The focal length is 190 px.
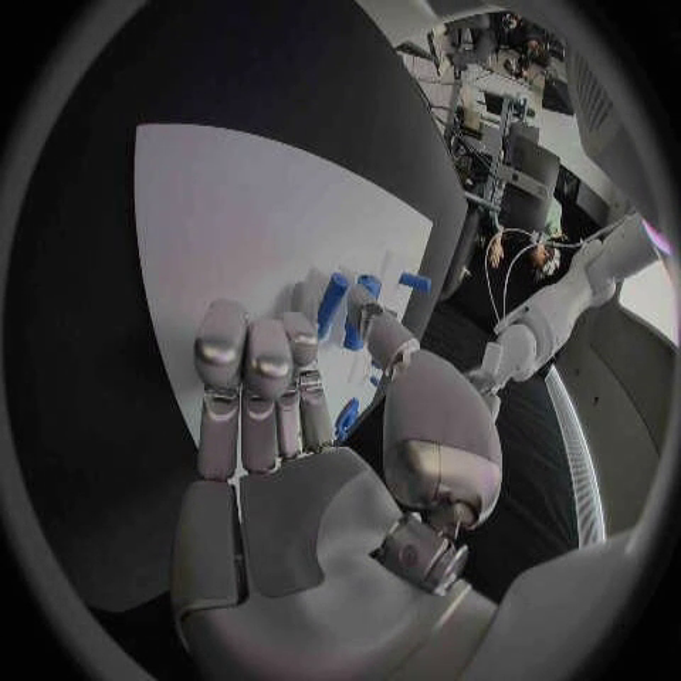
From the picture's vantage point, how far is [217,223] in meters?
0.080

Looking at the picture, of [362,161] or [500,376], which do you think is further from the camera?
[500,376]

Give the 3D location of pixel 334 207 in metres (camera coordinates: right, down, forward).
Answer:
(-0.001, -0.080, 0.131)

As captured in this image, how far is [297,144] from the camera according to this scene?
9.2cm

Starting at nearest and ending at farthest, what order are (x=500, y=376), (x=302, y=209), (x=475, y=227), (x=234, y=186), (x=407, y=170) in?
(x=234, y=186)
(x=302, y=209)
(x=407, y=170)
(x=500, y=376)
(x=475, y=227)

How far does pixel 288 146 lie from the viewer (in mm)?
86

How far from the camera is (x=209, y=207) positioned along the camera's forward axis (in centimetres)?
7.3

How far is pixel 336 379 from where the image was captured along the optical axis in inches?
10.32

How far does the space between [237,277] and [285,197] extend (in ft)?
0.157

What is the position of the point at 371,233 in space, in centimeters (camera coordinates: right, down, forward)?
(3.6, -8.5, 17.8)

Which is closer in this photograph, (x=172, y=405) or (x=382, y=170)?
(x=172, y=405)

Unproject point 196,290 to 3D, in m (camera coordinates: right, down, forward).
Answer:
(-0.074, -0.021, 0.085)

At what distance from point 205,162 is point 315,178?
0.070 meters

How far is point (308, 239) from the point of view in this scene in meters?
0.128

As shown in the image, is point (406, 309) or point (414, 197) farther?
point (406, 309)

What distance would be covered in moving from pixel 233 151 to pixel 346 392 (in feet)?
0.967

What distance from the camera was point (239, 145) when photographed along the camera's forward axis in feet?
0.224

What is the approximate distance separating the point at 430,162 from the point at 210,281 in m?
0.299

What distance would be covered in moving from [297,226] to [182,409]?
127 mm

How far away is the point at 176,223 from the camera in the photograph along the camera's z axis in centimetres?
6.4

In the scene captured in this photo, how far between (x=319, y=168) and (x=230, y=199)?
0.062 metres

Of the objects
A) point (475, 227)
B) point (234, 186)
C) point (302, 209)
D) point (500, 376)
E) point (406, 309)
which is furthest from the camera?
point (475, 227)

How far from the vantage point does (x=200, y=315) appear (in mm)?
93
